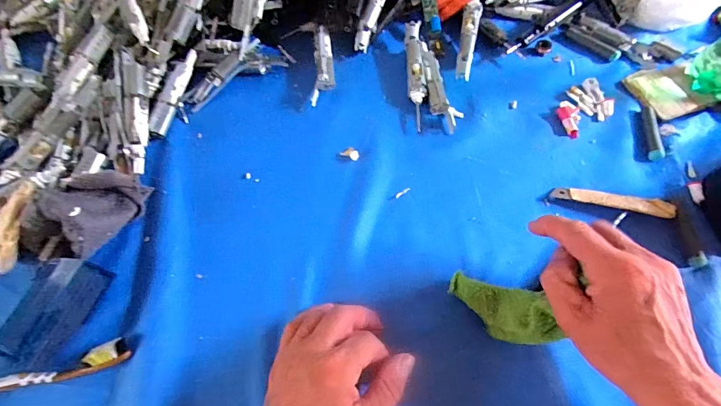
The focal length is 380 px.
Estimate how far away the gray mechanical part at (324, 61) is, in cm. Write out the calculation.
Endpoints: (322, 25), (325, 90)
Actual size ≈ 7.5 cm
Apparent size = √((325 - 322)² + (90 - 25)²) = 65 px
Distance = focal length · actual size / apparent size = 380 · 7.5 / 65 = 43.8 cm
